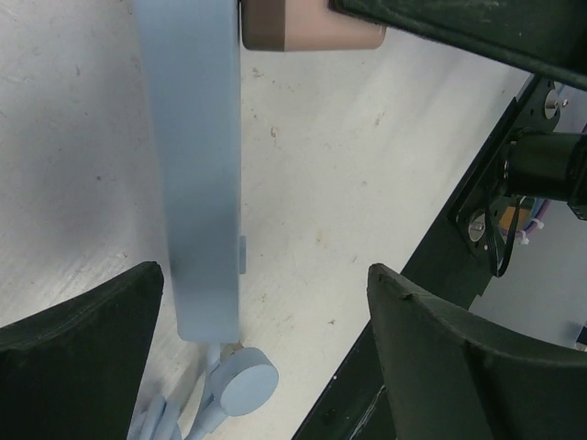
### Guess how far the spot at (510, 227) is from the lens.
1) 43.4 cm
2) 28.2 cm
3) 18.3 cm
4) 11.9 cm
1) 43.4 cm

### Distance of the spot at (206, 349) relative to the spot at (510, 227)?
1) 35.3 cm
2) 70.5 cm
3) 17.6 cm
1) 35.3 cm

### Looking at this photo, would you say the spot at (117, 107) is nearer to the camera than the spot at (211, 351)?
1) Yes
2) No
1) Yes

### How far away from the viewer does the spot at (206, 349) sit?
1) 38.8 cm
2) 23.8 cm
3) 63.0 cm
4) 102.6 cm
2) 23.8 cm

### Please compute the straight-line distance between the spot at (34, 219) and the spot at (32, 369).
1) 18.0 cm
2) 12.6 cm
2) 12.6 cm

### Give me the range from the camera to the spot at (34, 219).
1) 17.0 cm
2) 2.0 cm
3) 4.1 cm
4) 8.4 cm
1) 17.0 cm

